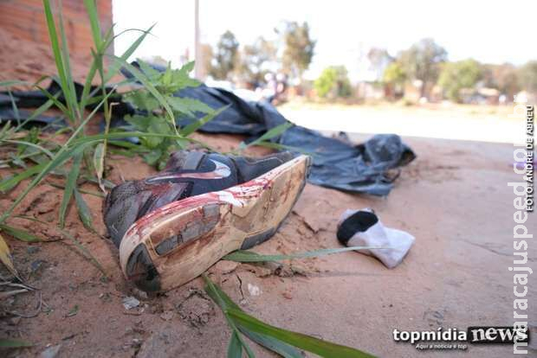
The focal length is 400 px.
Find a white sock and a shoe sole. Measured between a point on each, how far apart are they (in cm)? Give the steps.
White sock: pixel (380, 240), depth ≈ 66.9 cm
Shoe sole: pixel (210, 226), depth ≈ 46.9 cm
Gap across the image ≈ 25.8 cm
Depth gap = 66.9 - 46.9 = 20.0 cm
Total distance = sqrt(gap across the image^2 + depth gap^2) = sqrt(25.8^2 + 20.0^2) = 32.6 cm
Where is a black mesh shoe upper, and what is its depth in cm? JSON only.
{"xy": [181, 185], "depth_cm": 52.8}
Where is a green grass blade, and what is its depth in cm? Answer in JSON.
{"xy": [281, 257], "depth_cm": 50.3}
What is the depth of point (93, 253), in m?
0.528
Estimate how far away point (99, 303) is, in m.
0.459
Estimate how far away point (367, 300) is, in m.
0.544
